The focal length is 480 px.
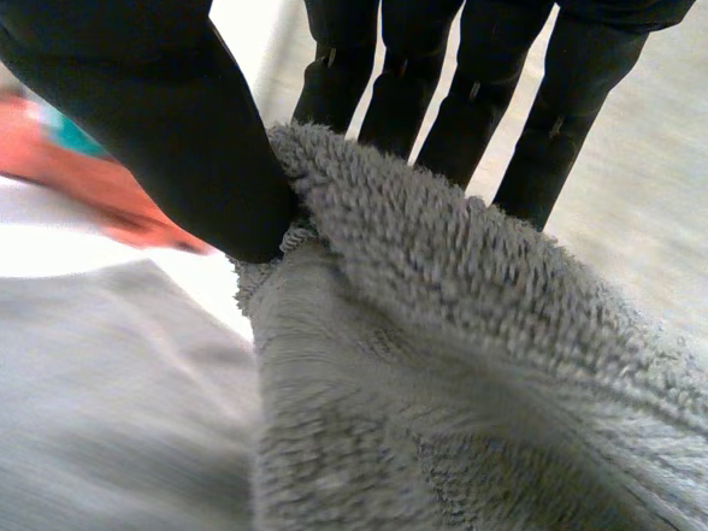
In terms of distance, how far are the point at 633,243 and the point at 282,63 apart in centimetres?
59.6

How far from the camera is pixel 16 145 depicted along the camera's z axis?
37.2 centimetres

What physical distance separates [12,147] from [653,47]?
593mm

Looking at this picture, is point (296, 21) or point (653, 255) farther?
point (296, 21)

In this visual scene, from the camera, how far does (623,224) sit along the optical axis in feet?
1.624

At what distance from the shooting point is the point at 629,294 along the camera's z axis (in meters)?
0.495

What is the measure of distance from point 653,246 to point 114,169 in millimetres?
516

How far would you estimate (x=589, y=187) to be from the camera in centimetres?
51.3

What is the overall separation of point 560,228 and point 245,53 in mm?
578

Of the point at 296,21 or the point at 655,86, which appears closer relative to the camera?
the point at 655,86

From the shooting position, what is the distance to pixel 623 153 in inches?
19.38

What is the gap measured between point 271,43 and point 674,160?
0.627 m

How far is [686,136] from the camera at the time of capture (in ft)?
1.506

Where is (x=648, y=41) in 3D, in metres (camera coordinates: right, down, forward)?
(0.297, -0.226, 0.476)

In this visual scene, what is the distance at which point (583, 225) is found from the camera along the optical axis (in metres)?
0.518

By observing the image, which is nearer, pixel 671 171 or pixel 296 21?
pixel 671 171

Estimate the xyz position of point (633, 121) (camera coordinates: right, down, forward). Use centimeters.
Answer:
(28.7, -14.8, 48.5)

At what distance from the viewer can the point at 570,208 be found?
526mm

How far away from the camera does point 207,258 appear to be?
0.375 m

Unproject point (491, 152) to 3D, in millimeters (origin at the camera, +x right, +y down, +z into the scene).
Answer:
(167, -137, 575)

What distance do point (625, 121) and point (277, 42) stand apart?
0.556m
